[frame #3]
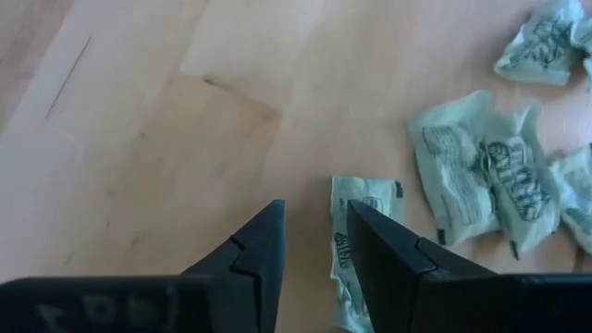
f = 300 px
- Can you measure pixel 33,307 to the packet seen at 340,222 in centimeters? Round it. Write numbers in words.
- Nine centimetres.
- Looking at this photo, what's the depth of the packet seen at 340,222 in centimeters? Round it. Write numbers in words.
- Eleven centimetres.
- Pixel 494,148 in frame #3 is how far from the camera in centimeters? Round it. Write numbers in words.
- Twelve centimetres.
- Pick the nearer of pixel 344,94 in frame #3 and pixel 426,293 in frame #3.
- Pixel 426,293 in frame #3.
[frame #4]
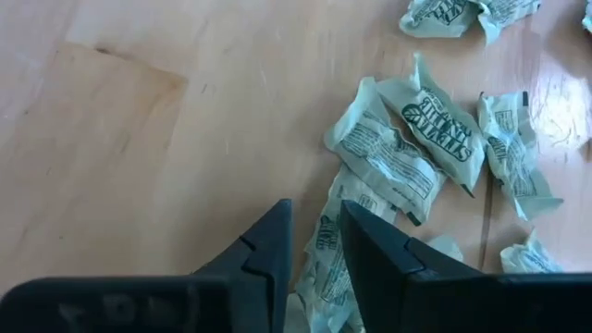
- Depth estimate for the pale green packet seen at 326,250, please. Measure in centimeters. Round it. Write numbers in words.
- Eleven centimetres.
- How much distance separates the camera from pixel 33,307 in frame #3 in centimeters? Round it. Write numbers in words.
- Four centimetres.
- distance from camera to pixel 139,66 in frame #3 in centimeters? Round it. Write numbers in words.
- Eleven centimetres.
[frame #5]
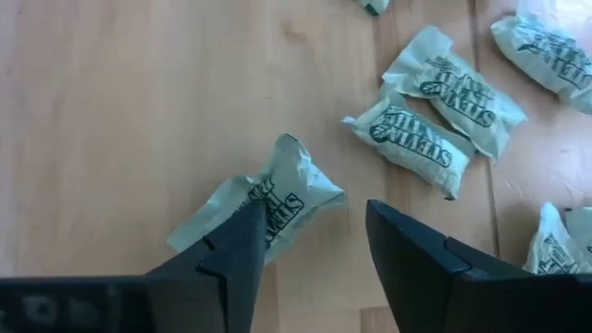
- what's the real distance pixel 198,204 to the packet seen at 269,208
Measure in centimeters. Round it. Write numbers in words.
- Three centimetres.
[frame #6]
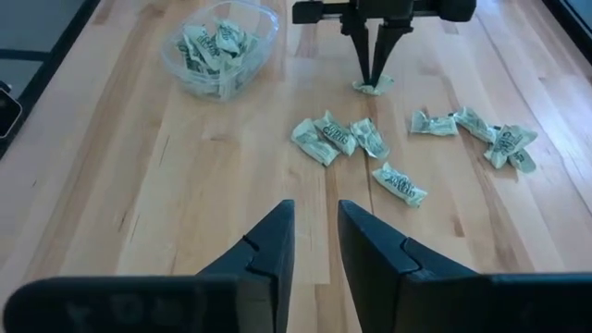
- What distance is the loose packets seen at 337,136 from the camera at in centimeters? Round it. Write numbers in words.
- Thirty-two centimetres.
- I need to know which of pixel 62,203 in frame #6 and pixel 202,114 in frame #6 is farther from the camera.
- Pixel 202,114 in frame #6.
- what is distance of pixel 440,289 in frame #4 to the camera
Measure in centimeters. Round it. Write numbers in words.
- Five centimetres.
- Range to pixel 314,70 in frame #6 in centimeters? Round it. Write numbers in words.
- Thirty-nine centimetres.
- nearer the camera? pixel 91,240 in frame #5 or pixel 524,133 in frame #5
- Pixel 91,240 in frame #5.
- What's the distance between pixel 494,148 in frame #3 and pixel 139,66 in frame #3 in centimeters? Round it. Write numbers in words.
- Fourteen centimetres.
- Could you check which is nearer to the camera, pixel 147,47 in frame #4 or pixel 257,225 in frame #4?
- Pixel 257,225 in frame #4.
